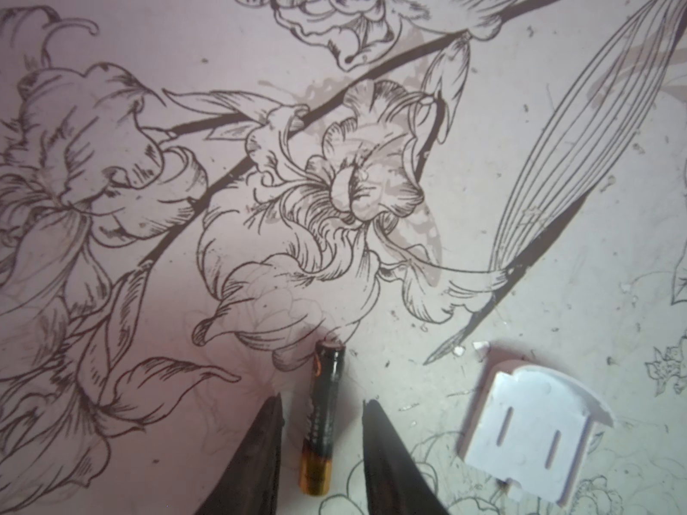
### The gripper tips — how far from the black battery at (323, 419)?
0.4 centimeters

